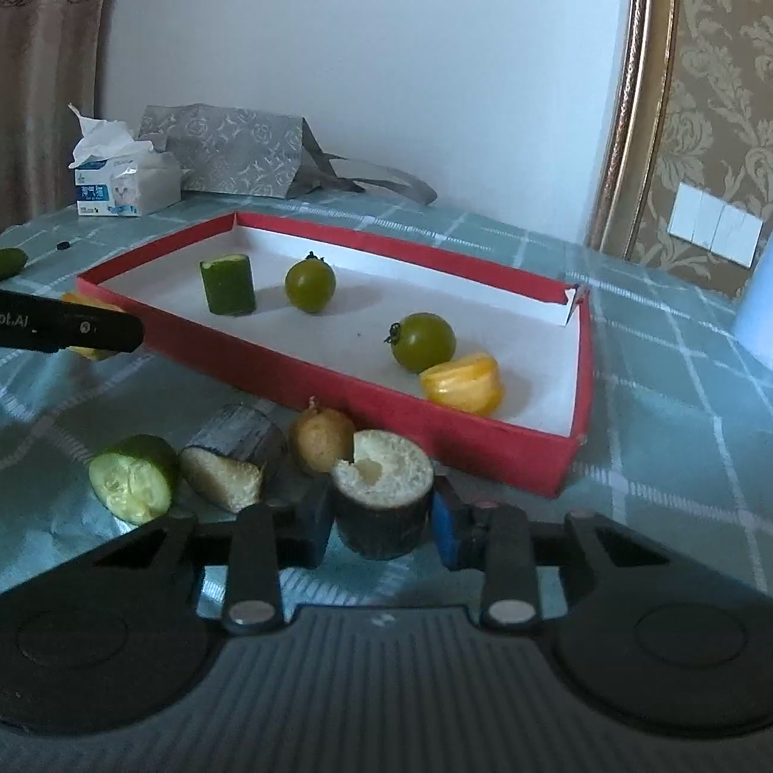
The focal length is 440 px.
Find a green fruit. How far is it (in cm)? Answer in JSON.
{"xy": [423, 342], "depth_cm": 23.8}
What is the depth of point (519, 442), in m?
0.172
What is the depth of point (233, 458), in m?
0.145
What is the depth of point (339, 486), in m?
0.129
